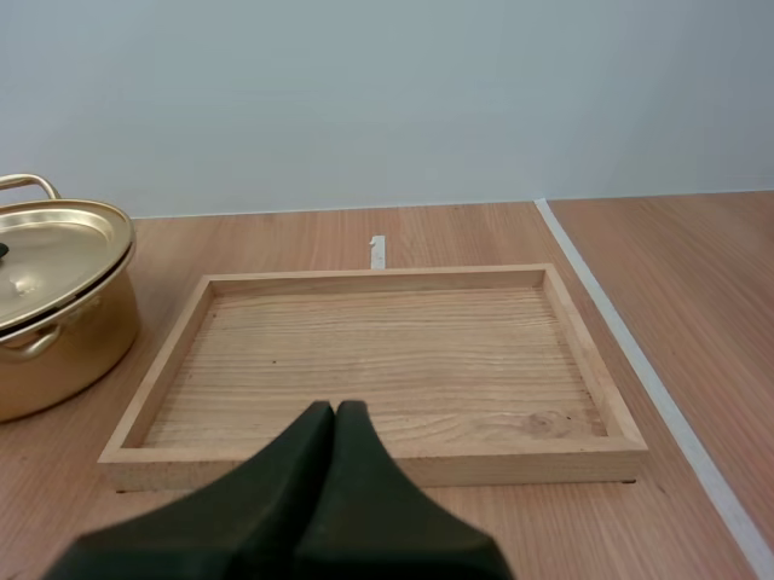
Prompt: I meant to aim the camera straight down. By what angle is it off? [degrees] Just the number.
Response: 54

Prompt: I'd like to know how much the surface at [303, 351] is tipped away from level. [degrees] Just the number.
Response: 1

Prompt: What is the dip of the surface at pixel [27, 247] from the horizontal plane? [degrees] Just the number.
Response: 11

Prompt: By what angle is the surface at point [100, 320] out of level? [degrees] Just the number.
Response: 76

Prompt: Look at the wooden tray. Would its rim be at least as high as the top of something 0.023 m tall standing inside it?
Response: No.

